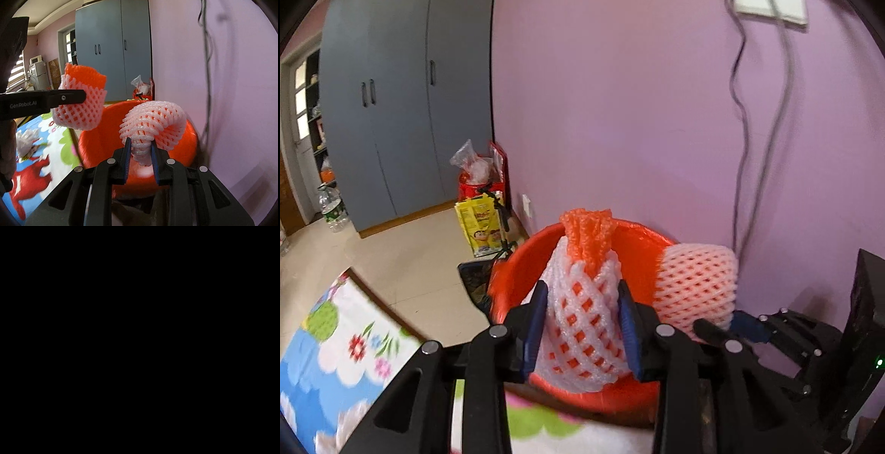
Query: Is the orange basin seen at 97,146 nearer than 20 inches to the camera or not?
Result: yes
Query: What's the camera depth reading for the desk seen at 57,151?
Result: 8.1 inches
Query: Is point 207,69 at a shallower depth than point 200,105?
Result: yes
Query: How far off is point 155,192 from whoever took this picture?
Result: 5.6 inches
Query: camera to point 97,160 distance pls
Result: 7.3 inches
